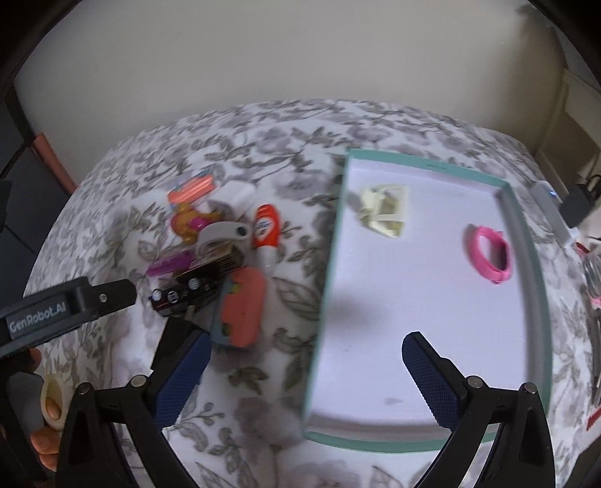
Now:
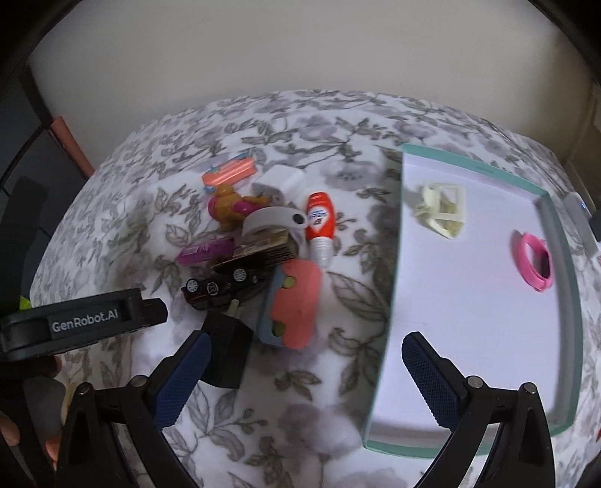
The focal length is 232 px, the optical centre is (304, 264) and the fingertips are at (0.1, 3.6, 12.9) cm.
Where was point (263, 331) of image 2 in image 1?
[214, 332]
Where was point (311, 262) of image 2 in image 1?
[256, 269]
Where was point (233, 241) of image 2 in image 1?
[189, 254]
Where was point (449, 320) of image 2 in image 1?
[391, 317]
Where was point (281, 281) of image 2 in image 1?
[230, 288]
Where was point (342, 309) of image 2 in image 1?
[286, 310]
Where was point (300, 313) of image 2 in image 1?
[244, 315]
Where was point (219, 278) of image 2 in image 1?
[179, 287]
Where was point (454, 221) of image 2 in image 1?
[395, 221]
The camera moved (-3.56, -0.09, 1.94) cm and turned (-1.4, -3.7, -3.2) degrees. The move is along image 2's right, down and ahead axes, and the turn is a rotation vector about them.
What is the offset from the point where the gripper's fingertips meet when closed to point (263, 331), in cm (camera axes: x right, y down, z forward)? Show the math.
Match in image 1: (214, 332)
Lens distortion: too large to triangulate
Depth ≈ 16.2 cm
Right of the camera ≈ -3.0 cm
Down from the camera ≈ 4.9 cm
From the fingertips = (right, down, depth) − fingertips = (-3.0, 4.9, 16.2) − (0.1, 3.6, 12.9) = (-3.1, 1.3, 3.3) cm
If I closed now, would that point be between the fingertips? no
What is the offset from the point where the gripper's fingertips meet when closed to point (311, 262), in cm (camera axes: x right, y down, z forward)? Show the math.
Match in image 1: (256, 269)
Lens distortion: small
With the camera's turn undone = (256, 269) rotated by (1.4, 3.7, 3.2) degrees = (271, 261)
Parallax in x = 271 − 311 = -40 px
Pixels from centre = 271 − 304 = -33 px
Depth = (focal length × move right − pixels from centre × move ahead) ÷ parallax = (232 × (-3.56) − (-33) × 1.94) ÷ (-40) = (-825.92 − (-64.02)) ÷ (-40) = -761.9 ÷ (-40) = 19.0 cm
Right of the camera = (x − centre x) × depth ÷ focal length = (311 − 304) × 19.0 ÷ 232 = 0.6 cm
Down from the camera = (y − centre y) × depth ÷ focal length = (262 − 264) × 19.0 ÷ 232 = -0.2 cm
From the fingertips = (right, down, depth) − fingertips = (0.6, -0.2, 19.0) − (0.1, 3.6, 12.9) = (0.5, -3.8, 6.1) cm
If I closed now, would that point be between the fingertips? no
